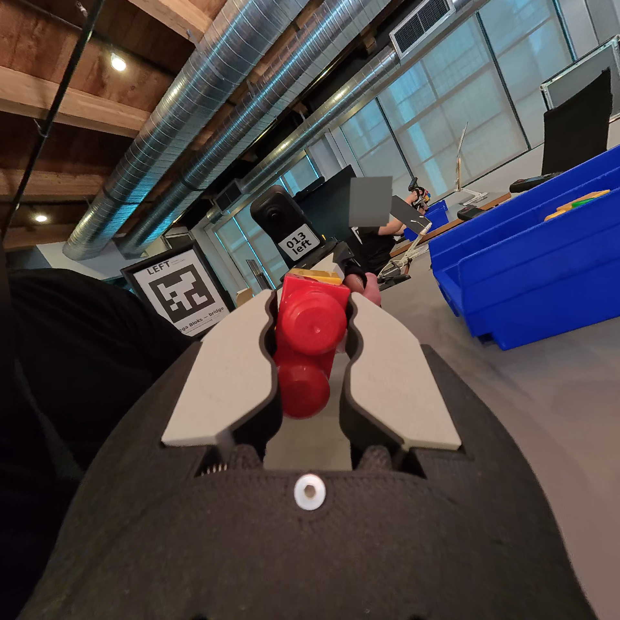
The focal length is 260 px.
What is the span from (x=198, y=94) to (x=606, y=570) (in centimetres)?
349.9

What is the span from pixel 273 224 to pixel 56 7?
3272 millimetres

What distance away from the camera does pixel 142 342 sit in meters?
0.382

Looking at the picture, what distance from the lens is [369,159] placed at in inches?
184.61

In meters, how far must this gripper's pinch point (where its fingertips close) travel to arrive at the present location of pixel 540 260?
0.197

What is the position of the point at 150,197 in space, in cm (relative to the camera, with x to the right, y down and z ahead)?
(-258.6, -181.7, 421.3)

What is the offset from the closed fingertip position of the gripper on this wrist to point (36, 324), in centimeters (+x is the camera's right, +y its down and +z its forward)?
(-31.0, 2.4, 14.9)

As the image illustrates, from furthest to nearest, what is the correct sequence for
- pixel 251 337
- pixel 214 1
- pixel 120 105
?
pixel 120 105
pixel 214 1
pixel 251 337

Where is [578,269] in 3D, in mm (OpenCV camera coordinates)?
(212, -32, 205)

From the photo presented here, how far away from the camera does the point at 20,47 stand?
6.622 feet

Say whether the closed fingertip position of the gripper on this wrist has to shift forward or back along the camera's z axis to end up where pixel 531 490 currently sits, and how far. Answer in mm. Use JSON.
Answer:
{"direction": "back", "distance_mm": 91}

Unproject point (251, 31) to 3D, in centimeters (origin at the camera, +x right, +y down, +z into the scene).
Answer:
(-49.9, -236.0, 220.2)

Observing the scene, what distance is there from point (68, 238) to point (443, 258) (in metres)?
5.297

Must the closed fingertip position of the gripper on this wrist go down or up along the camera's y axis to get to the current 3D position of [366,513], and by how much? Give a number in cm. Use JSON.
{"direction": "down", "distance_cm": 4.5}

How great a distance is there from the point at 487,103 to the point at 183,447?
563.2 cm

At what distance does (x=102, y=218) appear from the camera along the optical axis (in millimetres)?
3641

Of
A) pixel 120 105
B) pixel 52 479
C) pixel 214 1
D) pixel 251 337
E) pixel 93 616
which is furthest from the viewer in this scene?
pixel 120 105

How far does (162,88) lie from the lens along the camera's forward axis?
2966mm

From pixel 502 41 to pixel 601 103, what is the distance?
15.148 ft

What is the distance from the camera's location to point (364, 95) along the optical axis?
4.272 m

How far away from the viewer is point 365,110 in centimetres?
446.0

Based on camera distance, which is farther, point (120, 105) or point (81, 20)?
point (120, 105)

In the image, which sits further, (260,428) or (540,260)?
(540,260)

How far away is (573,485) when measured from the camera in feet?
0.432

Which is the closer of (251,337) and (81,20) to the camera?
(251,337)

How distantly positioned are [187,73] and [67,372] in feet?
10.706

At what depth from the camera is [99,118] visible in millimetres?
2608
